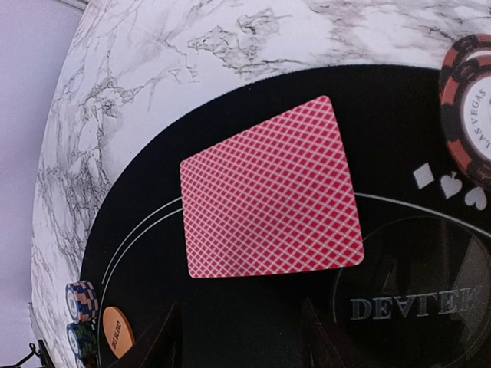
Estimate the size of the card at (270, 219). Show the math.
True size ≈ 6.3 cm
Edges: (257, 125), (278, 274)
Size in pixels = sqrt((278 - 257)^2 + (274 - 125)^2) = 150 px
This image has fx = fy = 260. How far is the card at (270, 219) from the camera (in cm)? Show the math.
Depth = focal length * true size / size in pixels = 260 * 6.3 / 150 = 10.9 cm
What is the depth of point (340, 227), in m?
0.085
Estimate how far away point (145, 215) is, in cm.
16.3
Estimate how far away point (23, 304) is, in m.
0.468
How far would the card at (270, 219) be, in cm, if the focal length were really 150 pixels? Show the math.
Depth = focal length * true size / size in pixels = 150 * 6.3 / 150 = 6.3 cm
